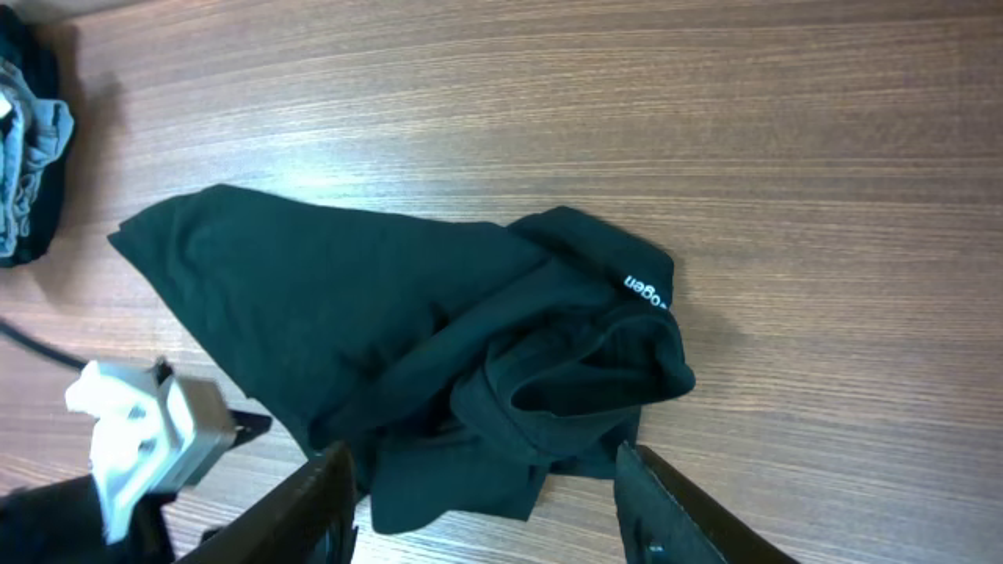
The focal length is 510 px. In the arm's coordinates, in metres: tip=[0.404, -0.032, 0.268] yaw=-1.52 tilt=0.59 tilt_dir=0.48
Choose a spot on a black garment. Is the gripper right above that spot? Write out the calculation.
Black garment: at (464, 345)
Going straight down, the gripper lands at: (602, 371)
Gap right in the picture ≈ -0.090 m
Gap up in the picture ≈ 0.017 m
Picture right, in the arm's axes = (cos(yaw), sin(yaw)) = (cos(-1.52), sin(-1.52)) = (0.051, -0.999)
Picture up, in the arm's axes = (-sin(yaw), cos(yaw)) = (0.999, 0.051)
Move = gap right × picture right + gap up × picture up = -0.090 × (0.051, -0.999) + 0.017 × (0.999, 0.051) = (0.012, 0.091) m
Target = tip + move = (0.404, -0.032) + (0.012, 0.091) = (0.416, 0.059) m
Length of the move = √(0.012² + 0.091²) = 0.092 m
Lined up (within 0.02 m)? 0.092 ≥ 0.02, so no
